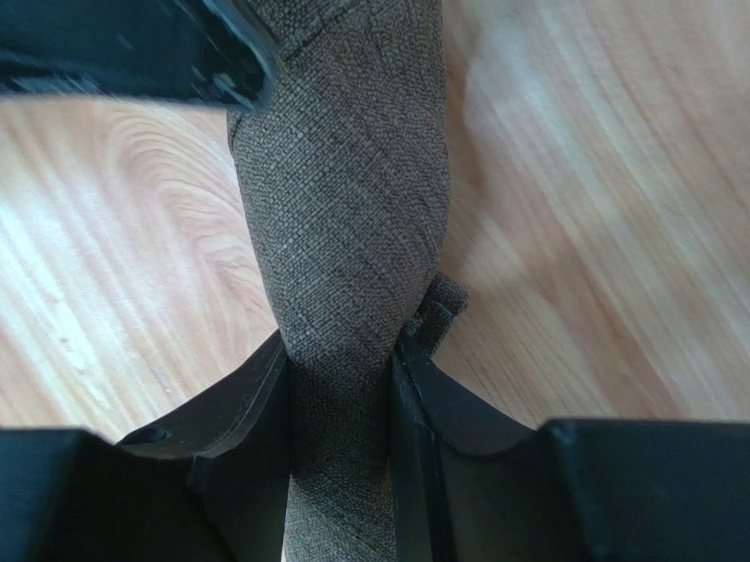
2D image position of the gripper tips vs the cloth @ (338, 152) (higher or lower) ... Lower.
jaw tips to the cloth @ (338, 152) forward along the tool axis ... 0.8 centimetres.
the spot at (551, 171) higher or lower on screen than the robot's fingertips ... Higher.
